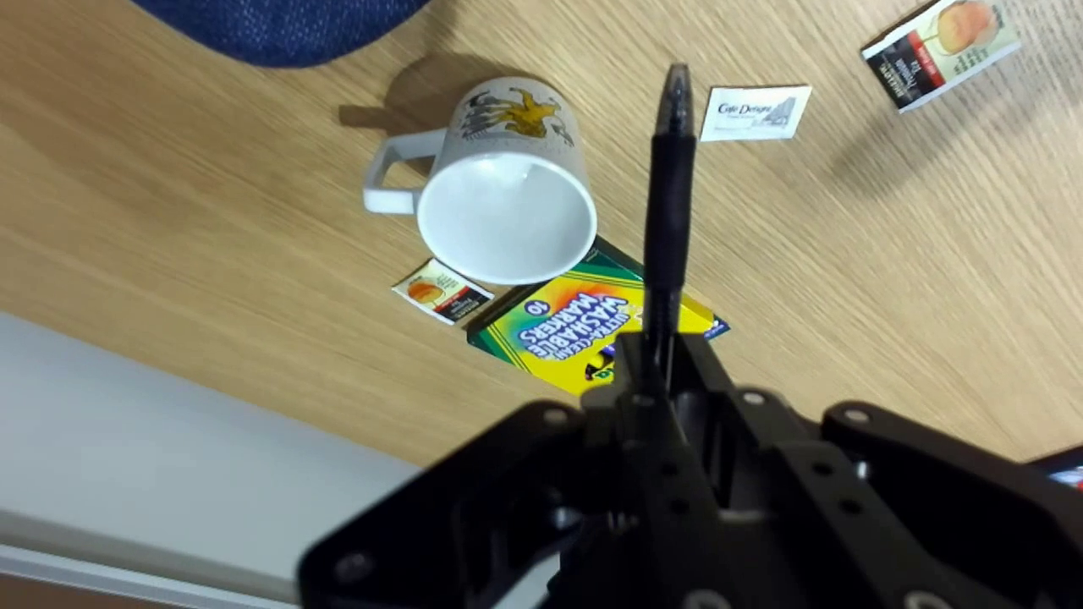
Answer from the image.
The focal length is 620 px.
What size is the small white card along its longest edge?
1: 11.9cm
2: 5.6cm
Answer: 2
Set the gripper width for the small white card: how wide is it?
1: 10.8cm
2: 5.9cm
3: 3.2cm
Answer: 3
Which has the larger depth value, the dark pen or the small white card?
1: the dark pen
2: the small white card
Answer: 2
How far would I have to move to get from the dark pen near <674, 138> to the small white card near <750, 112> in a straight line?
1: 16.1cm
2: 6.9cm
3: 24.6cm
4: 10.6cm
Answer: 3
